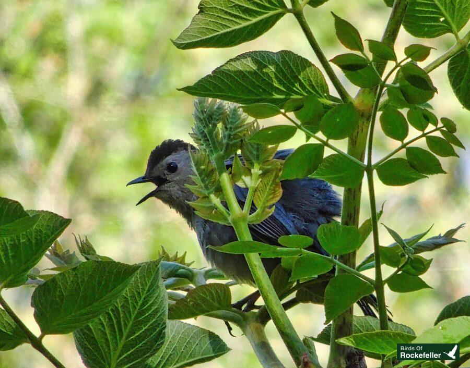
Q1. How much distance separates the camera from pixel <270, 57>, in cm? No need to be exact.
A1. 55

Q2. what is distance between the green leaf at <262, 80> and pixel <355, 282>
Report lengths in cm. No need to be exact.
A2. 13

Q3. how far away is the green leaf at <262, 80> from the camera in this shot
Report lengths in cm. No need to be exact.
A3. 55

